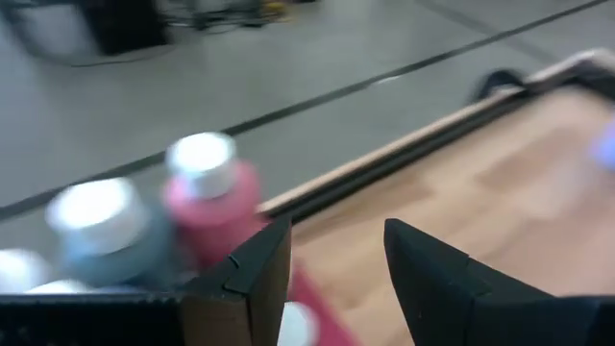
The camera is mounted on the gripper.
Scanning the image like a line of English text, which would you come to first, the white cap at pixel (97, 212) or the pink bottle at pixel (212, 190)?
the white cap
Suppose the pink bottle at pixel (212, 190) gets packed so it sits right over the white cap at pixel (97, 212). In the photo, does the pink bottle at pixel (212, 190) move left or right?
left
